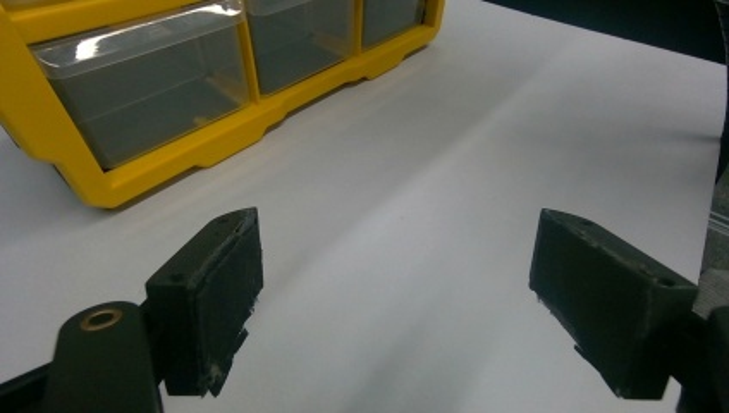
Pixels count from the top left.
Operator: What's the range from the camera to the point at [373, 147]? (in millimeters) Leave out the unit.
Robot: 307
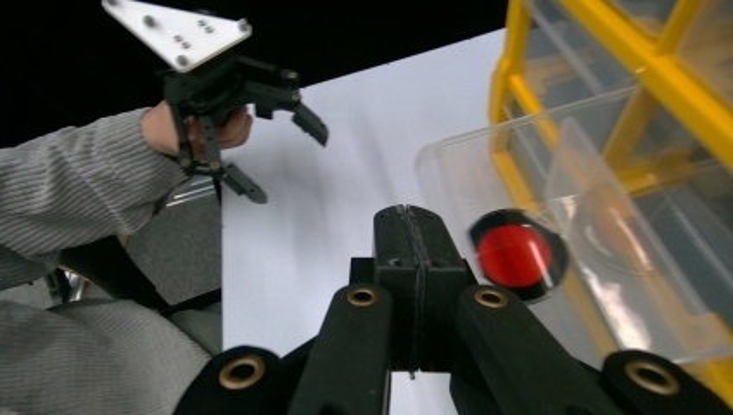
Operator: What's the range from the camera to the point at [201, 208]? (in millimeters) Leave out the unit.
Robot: 1289
